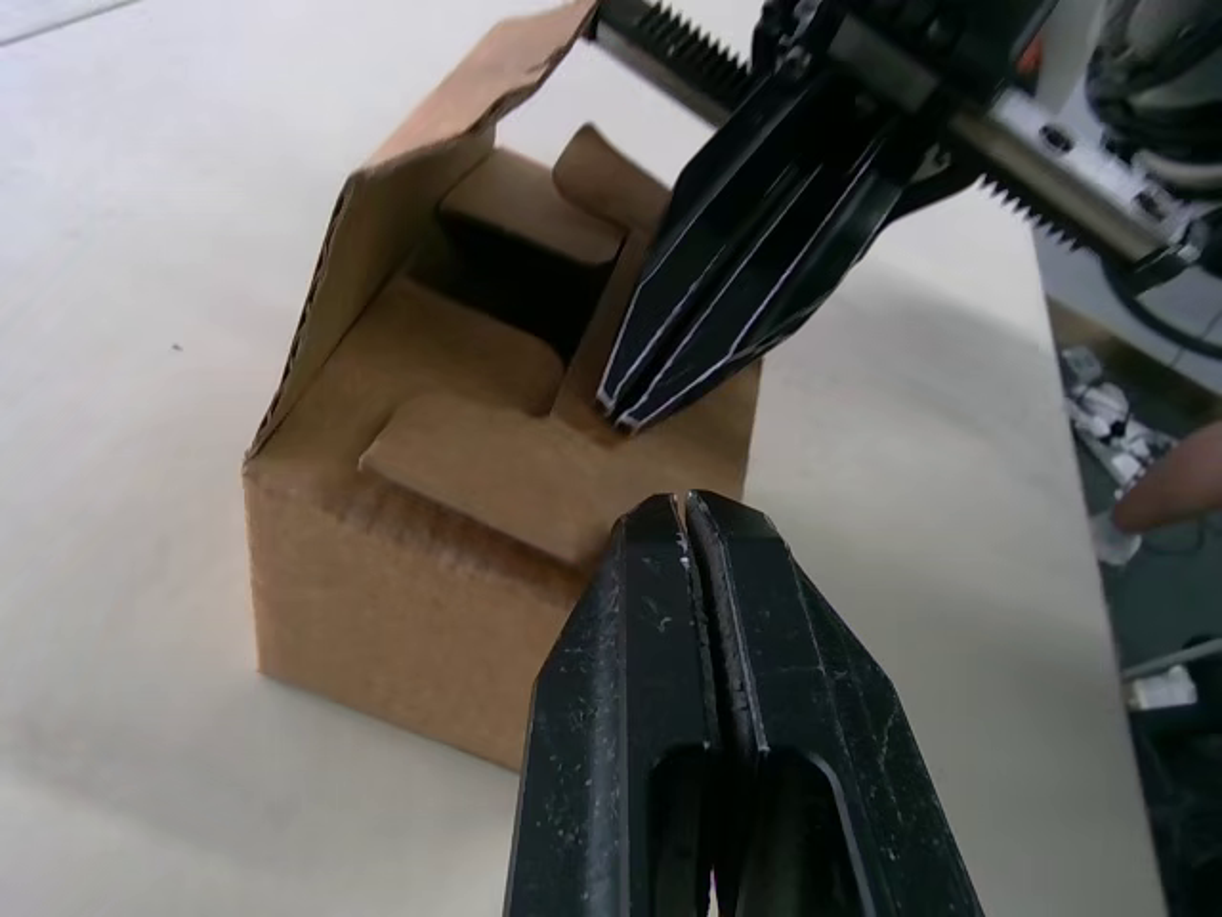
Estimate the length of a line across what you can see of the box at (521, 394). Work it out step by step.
True size ≈ 11.0 cm
Endpoints: (401, 725), (611, 149)
Size in pixels = sqrt((611 - 401)^2 + (725 - 149)^2) = 613 px
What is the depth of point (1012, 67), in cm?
11.7
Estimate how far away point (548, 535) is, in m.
0.10
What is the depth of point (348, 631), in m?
0.11
